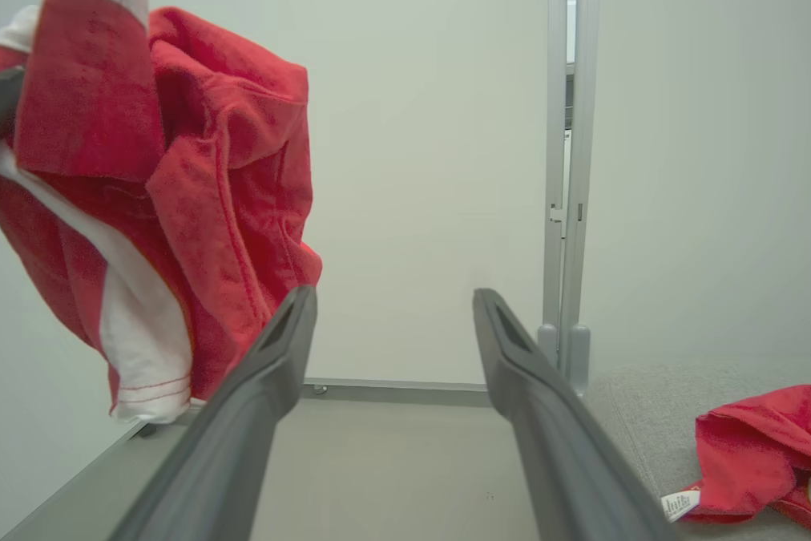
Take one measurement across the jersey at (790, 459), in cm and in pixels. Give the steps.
Real span ≈ 9.3 cm
Edges: (789, 516), (793, 387)
Span in pixels = sqrt((793 - 789)^2 + (516 - 387)^2) = 129 px
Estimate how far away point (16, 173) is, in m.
0.132
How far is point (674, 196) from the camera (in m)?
0.719
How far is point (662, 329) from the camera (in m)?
0.789
